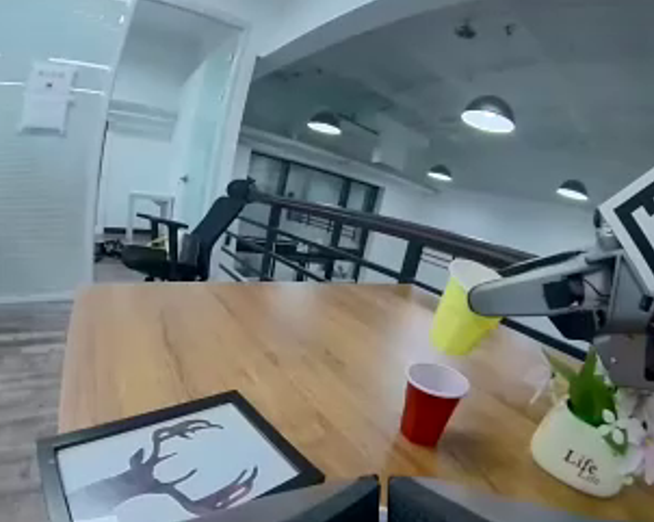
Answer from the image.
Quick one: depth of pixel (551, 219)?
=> about 457 centimetres
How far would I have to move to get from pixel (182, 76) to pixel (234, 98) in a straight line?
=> about 215 centimetres
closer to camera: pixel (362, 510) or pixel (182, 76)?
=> pixel (362, 510)
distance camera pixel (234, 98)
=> about 281 centimetres
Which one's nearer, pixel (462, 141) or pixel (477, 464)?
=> pixel (477, 464)
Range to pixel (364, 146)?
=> about 599 centimetres
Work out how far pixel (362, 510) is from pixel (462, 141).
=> about 629 centimetres
